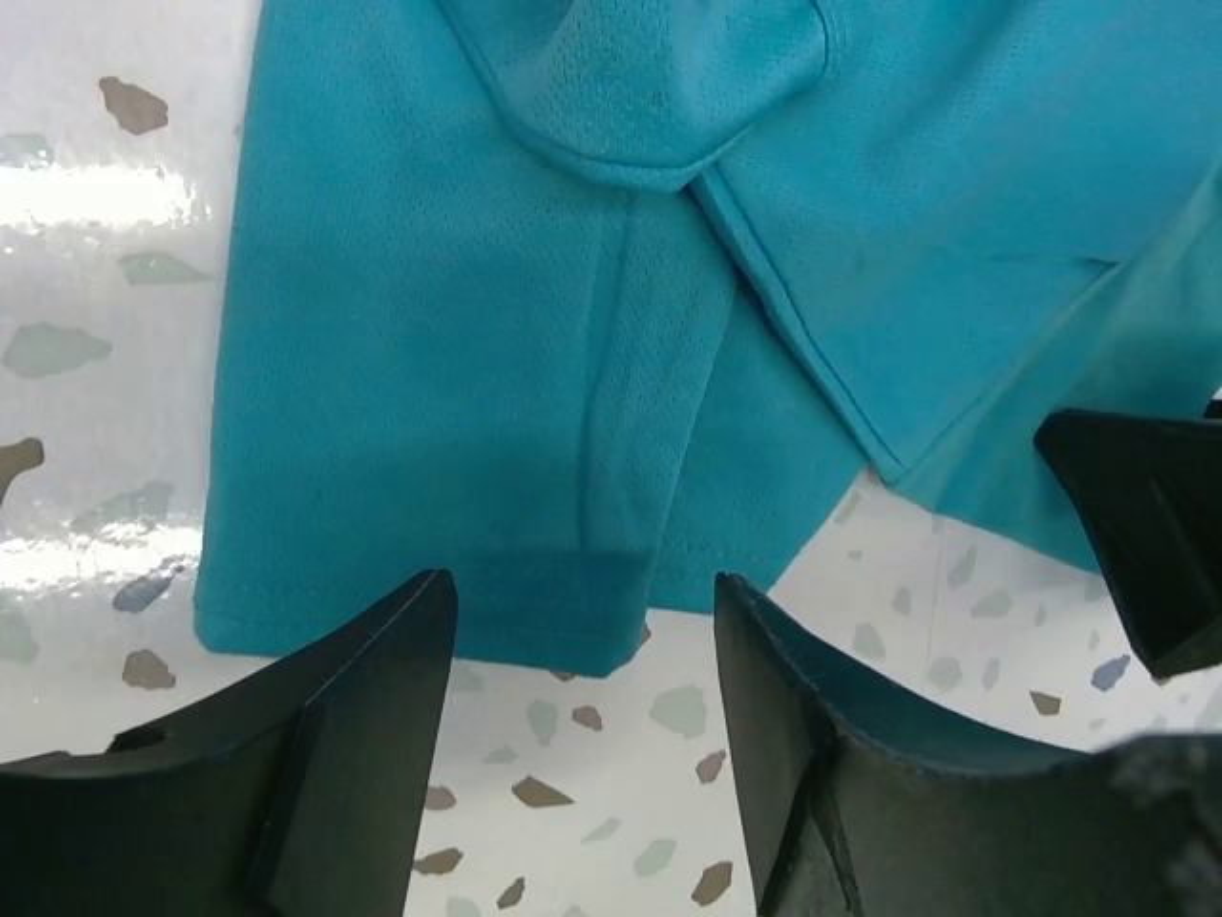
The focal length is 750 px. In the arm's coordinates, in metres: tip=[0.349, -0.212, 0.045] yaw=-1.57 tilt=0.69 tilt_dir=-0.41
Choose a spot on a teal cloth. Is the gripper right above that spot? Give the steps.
Teal cloth: pixel (600, 277)
Going straight down, the gripper lands at: (546, 541)
Error right in the picture ≈ 0.012 m
Error up in the picture ≈ 0.060 m
Picture right, in the arm's axes = (cos(yaw), sin(yaw)) = (cos(-1.57), sin(-1.57)) = (0.001, -1.000)
Picture up, in the arm's axes = (-sin(yaw), cos(yaw)) = (1.000, 0.001)
Move = error right × picture right + error up × picture up = 0.012 × (0.001, -1.000) + 0.060 × (1.000, 0.001) = (0.060, -0.012) m
Goal = tip + move = (0.349, -0.212) + (0.060, -0.012) = (0.409, -0.224) m
Distance to move = √(0.060² + (-0.012)²) = 0.061 m
Lined up (within 0.02 m)? 0.061 ≥ 0.02, so no
